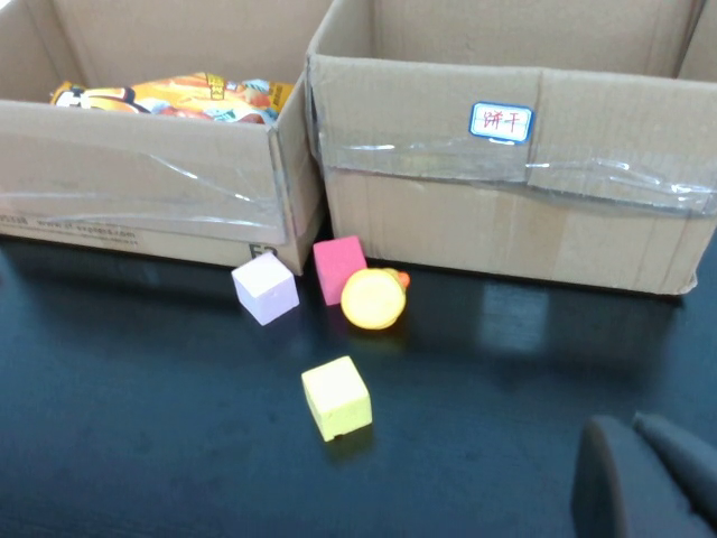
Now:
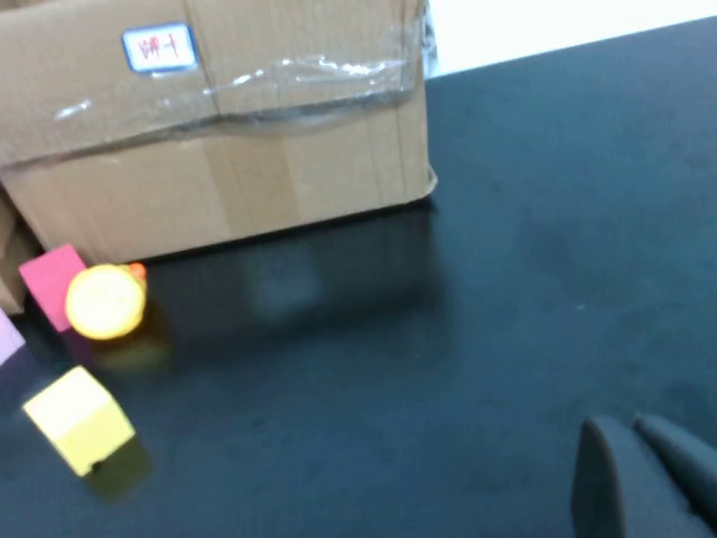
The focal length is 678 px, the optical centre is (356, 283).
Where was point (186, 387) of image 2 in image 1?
[419, 399]
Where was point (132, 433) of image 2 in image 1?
[371, 421]
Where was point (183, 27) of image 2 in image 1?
[528, 112]
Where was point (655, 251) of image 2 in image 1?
out of view
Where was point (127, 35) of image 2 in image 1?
[478, 105]
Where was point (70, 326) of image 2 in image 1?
[337, 305]
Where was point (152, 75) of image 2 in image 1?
[484, 140]
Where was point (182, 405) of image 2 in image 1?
[413, 413]
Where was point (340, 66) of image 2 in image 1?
[653, 178]
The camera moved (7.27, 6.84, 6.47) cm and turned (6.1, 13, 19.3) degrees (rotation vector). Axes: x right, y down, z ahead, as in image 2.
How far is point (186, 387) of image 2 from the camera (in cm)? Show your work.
In image 1: (419, 399)
Lens distortion: small
With the camera's turn undone = (419, 399) rotated by (-6.1, -13, -19.3) degrees = (315, 471)
Shift in x = 315 - 186 = 129 px
Pixels from centre = 315 - 356 = -41 px
Depth = (focal length * move right - pixels from centre * move ahead) / shift = (678 * 7.27 - (-41) * 6.47) / 129 = (4929.06 - (-265.27)) / 129 = 5194.33 / 129 = 40.3 cm
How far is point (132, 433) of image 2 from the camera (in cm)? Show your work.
In image 1: (371, 421)
Lens distortion: small
With the camera's turn undone = (371, 421) rotated by (-6.1, -13, -19.3) degrees = (276, 512)
Shift in x = 276 - 132 = 144 px
Pixels from centre = 276 - 356 = -80 px
Depth = (focal length * move right - pixels from centre * move ahead) / shift = (678 * 7.27 - (-80) * 6.47) / 144 = (4929.06 - (-517.6)) / 144 = 5446.66 / 144 = 37.8 cm
